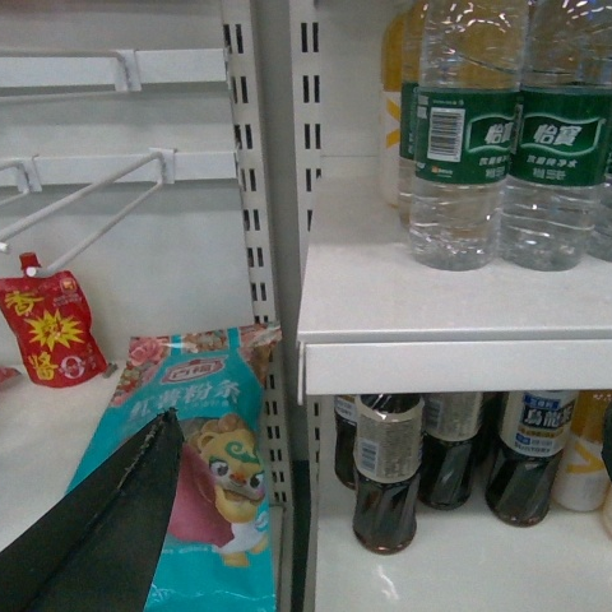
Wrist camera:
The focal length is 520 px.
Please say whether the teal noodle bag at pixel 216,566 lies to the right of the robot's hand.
no
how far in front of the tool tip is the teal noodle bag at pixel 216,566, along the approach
16.5 centimetres along the approach axis.
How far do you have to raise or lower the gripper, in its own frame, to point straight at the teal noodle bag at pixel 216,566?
It's 29.2 centimetres down in the gripper's frame.
